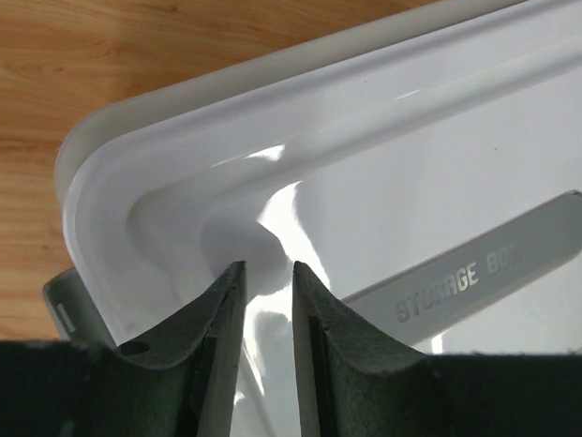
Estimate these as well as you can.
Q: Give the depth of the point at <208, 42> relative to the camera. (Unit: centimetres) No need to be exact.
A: 29 centimetres
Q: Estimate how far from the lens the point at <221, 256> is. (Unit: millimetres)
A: 156 millimetres
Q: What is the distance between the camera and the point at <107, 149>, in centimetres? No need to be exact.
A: 13 centimetres
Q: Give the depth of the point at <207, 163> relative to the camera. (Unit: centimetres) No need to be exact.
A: 15 centimetres
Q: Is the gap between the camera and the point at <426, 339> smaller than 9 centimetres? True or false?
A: false
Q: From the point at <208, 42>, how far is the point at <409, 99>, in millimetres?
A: 174 millimetres
